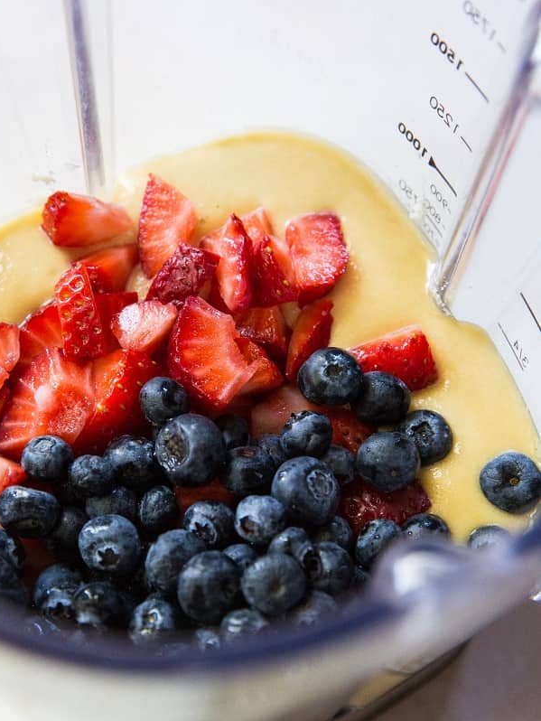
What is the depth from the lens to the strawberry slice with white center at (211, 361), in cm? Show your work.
Edges: (177, 315), (252, 375)
Physical size parallel to the image plane ≈ 2.5 cm
Apparent size = sqrt((252 - 177)^2 + (375 - 315)^2) = 96 px
Focal length ≈ 1640 px
Distance from the camera = focal length * physical size / apparent size = 1640 * 2.5 / 96 = 42.7 cm
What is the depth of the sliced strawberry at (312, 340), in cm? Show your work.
Edges: (315, 301), (294, 382)
Physical size parallel to the image plane ≈ 2.3 cm
Apparent size = sqrt((315 - 294)^2 + (382 - 301)^2) = 84 px
Distance from the camera = focal length * physical size / apparent size = 1640 * 2.3 / 84 = 44.9 cm
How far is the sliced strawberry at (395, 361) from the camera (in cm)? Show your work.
Edges: (363, 371), (431, 347)
Physical size parallel to the image plane ≈ 1.9 cm
Apparent size = sqrt((431 - 363)^2 + (371 - 347)^2) = 72 px
Distance from the camera = focal length * physical size / apparent size = 1640 * 1.9 / 72 = 43.3 cm
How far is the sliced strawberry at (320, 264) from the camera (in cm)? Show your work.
Edges: (310, 213), (309, 302)
Physical size parallel to the image plane ≈ 2.5 cm
Apparent size = sqrt((310 - 309)^2 + (302 - 213)^2) = 89 px
Distance from the camera = focal length * physical size / apparent size = 1640 * 2.5 / 89 = 46.1 cm
